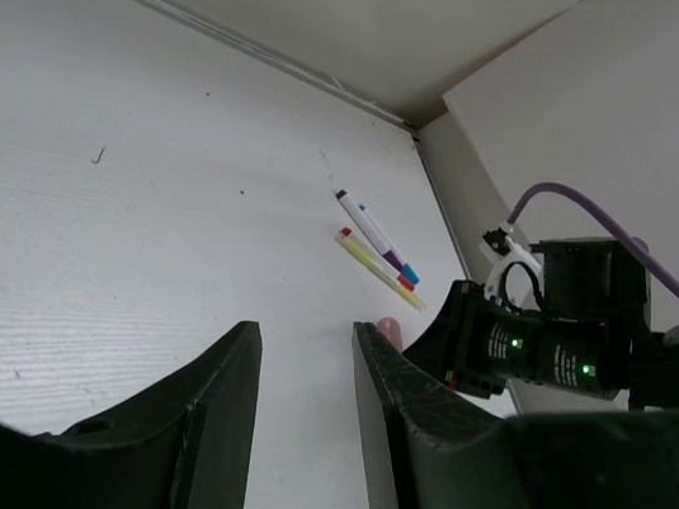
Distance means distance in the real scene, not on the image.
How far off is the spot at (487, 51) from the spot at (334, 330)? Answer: 55.2 cm
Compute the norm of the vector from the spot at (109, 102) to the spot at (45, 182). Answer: 10.5 cm
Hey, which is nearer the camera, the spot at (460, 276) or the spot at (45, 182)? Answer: the spot at (45, 182)
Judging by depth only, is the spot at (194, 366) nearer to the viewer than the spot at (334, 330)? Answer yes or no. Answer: yes
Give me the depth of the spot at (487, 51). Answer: 79.4 cm
